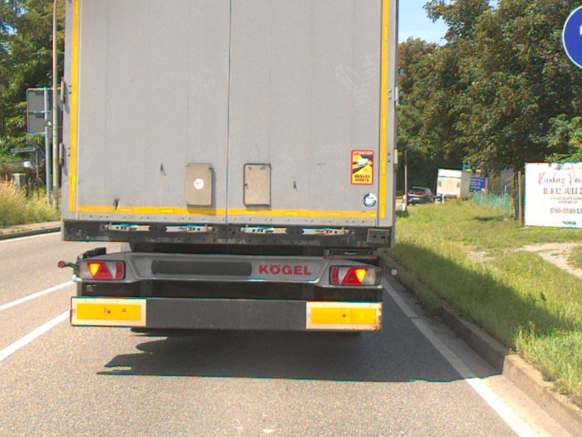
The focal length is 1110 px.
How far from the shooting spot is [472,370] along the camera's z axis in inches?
360

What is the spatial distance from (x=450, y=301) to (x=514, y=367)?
4311mm

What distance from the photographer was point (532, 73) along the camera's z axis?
36.0m

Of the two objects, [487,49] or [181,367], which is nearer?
[181,367]

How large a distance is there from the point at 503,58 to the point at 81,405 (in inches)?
1172

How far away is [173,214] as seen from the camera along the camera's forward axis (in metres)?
8.32

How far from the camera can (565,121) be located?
32851mm

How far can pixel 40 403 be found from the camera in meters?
7.53

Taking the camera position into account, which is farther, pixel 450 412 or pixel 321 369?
pixel 321 369

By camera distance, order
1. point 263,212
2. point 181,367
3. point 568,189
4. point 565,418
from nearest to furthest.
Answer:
1. point 565,418
2. point 263,212
3. point 181,367
4. point 568,189

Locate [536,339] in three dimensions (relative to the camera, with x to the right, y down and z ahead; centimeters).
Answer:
(192, 90, 873)

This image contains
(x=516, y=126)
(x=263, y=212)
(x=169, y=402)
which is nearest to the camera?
(x=169, y=402)

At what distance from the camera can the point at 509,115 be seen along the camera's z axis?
37268 mm

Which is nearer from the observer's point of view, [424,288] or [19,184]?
[424,288]

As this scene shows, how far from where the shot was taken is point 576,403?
7121mm

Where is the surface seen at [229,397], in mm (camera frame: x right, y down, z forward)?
(-433, 1196, 7841)

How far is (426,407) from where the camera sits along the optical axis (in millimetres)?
7876

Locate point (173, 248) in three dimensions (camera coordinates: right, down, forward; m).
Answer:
(-1.07, 0.26, 10.10)

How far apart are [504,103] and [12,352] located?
27.6m

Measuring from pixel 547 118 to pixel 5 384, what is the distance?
29848mm

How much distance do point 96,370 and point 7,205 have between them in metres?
22.4

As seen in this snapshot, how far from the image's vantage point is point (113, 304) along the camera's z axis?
8.54 meters

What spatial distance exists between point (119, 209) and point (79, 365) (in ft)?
4.36
